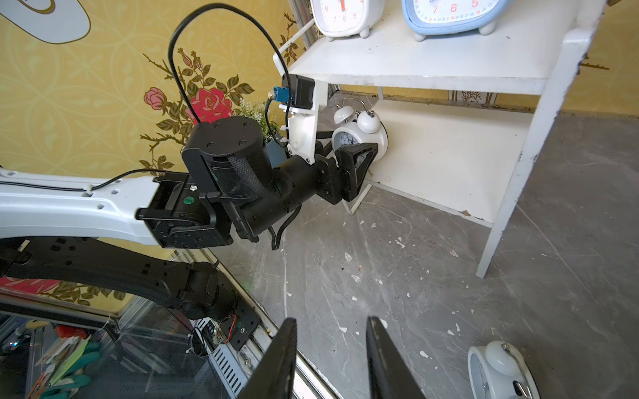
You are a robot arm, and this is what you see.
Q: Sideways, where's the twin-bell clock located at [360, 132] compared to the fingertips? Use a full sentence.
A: The side offset from the fingertips to the twin-bell clock located at [360, 132] works out to 4.8 cm right.
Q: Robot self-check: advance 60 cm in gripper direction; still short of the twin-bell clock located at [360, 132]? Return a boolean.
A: False
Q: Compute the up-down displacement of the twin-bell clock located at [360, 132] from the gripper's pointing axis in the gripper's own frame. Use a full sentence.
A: From the hand camera's perspective, the twin-bell clock located at [360, 132] is offset from the gripper centerline by 2.3 cm up.
